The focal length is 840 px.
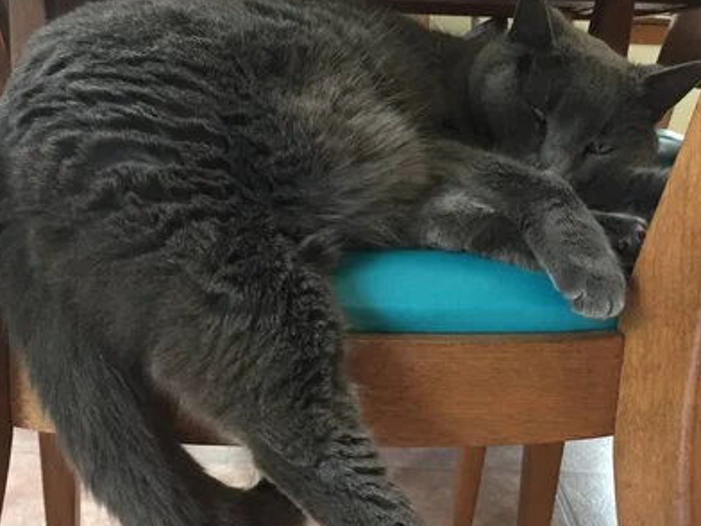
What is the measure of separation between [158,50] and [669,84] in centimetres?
72

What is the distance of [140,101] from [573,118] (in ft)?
1.94

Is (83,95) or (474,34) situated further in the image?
(474,34)

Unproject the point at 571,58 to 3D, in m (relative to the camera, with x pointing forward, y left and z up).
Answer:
(1.10, -0.29, 0.27)

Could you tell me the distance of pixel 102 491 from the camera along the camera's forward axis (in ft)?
2.25

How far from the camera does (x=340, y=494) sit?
67 centimetres

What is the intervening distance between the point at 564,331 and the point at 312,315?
21 cm

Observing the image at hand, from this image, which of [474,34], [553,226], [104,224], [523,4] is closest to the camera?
[104,224]

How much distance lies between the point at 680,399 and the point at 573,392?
0.08 metres

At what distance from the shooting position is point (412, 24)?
3.74 ft

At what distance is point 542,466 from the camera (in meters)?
1.23

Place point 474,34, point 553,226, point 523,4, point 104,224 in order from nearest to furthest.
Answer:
1. point 104,224
2. point 553,226
3. point 523,4
4. point 474,34

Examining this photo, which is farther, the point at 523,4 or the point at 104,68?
the point at 523,4

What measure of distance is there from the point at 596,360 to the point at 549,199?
0.18 meters

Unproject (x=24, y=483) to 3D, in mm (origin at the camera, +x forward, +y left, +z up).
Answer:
(1540, 597, -404)

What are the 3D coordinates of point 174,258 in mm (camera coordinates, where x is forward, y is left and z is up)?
(633, 132, 3)

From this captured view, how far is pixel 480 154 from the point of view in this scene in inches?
35.4

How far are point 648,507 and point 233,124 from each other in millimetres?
461

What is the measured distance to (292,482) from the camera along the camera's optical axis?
0.67m

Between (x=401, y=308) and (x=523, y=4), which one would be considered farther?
(x=523, y=4)

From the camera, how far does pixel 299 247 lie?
0.68m

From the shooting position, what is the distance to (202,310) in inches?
25.0

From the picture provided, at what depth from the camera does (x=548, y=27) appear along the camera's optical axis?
3.49 feet
